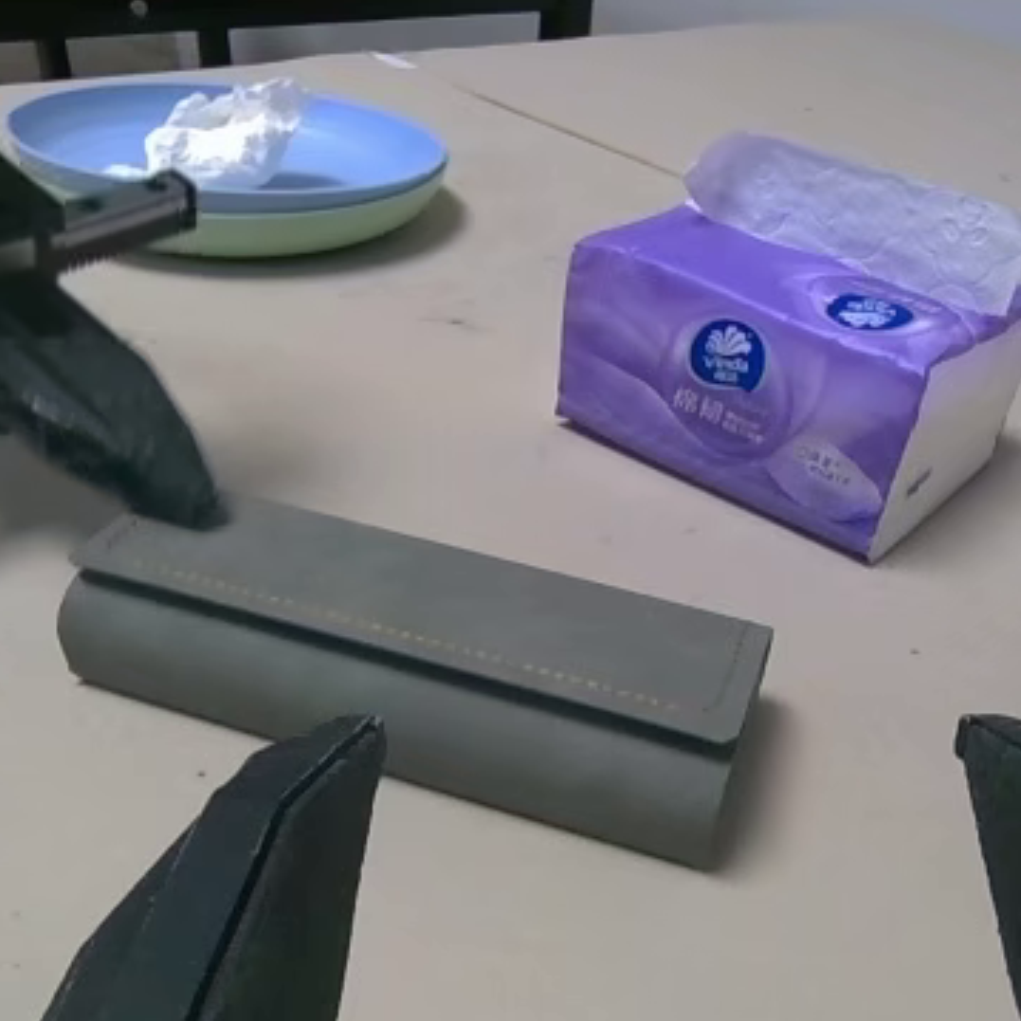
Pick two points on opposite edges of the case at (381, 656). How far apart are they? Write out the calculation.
Real size: about 15.2 cm
Edge pixels: (73, 577), (734, 748)
Size in the image = sqrt((734 - 73)^2 + (748 - 577)^2) = 683 px
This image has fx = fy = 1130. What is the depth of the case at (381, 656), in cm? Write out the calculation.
Depth = focal length * real size / size in the image = 1130 * 15.2 / 683 = 25.1 cm
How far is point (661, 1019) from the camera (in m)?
0.200
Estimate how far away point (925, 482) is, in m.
0.330
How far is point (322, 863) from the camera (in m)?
0.106
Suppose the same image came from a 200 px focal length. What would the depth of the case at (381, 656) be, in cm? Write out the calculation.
Depth = focal length * real size / size in the image = 200 * 15.2 / 683 = 4.5 cm
